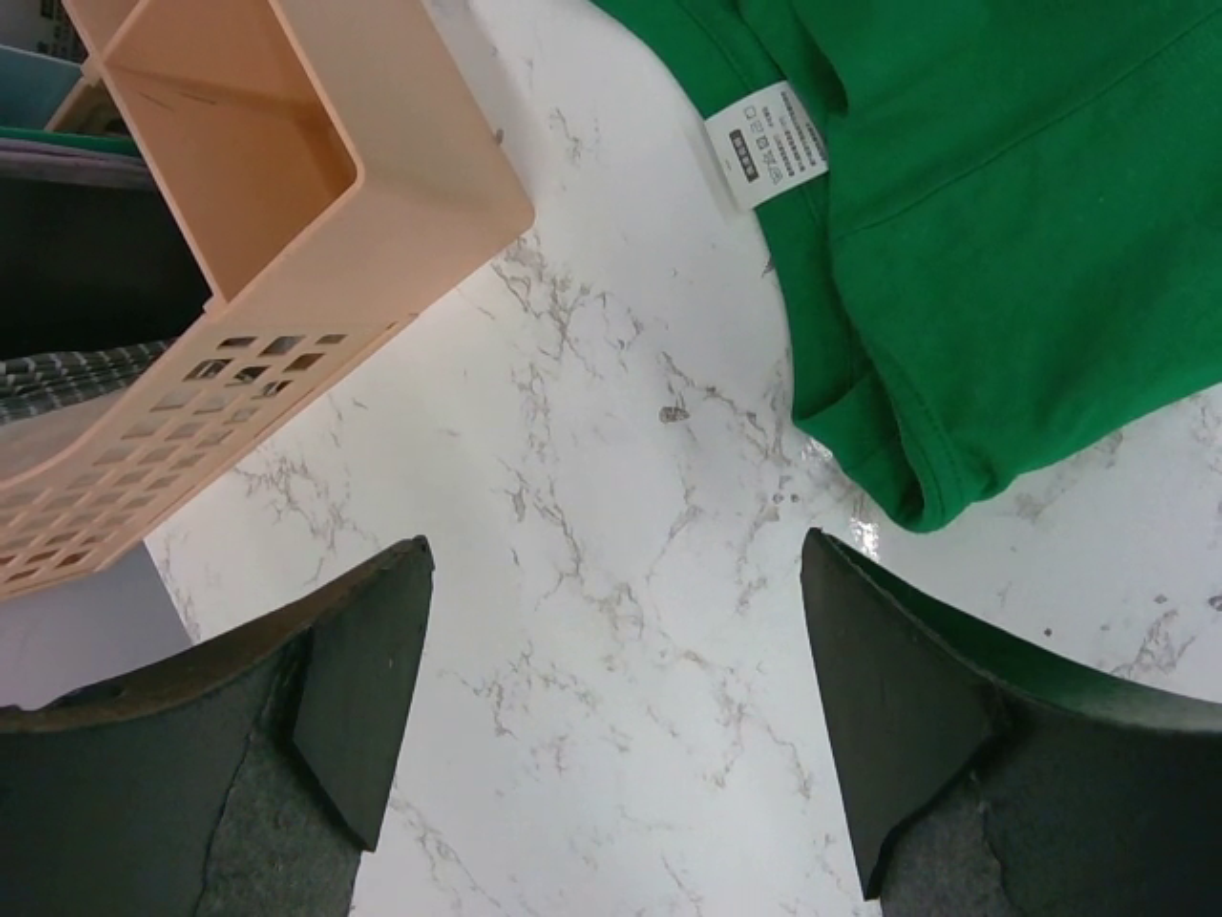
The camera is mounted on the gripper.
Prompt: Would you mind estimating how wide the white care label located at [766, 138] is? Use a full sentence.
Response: The estimated width of the white care label located at [766, 138] is 2.8 centimeters.

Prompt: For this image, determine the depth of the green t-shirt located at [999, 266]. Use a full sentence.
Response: The green t-shirt located at [999, 266] has a depth from the camera of 20.3 centimeters.

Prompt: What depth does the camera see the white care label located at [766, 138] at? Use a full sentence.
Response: The white care label located at [766, 138] appears at a camera distance of 22.3 centimeters.

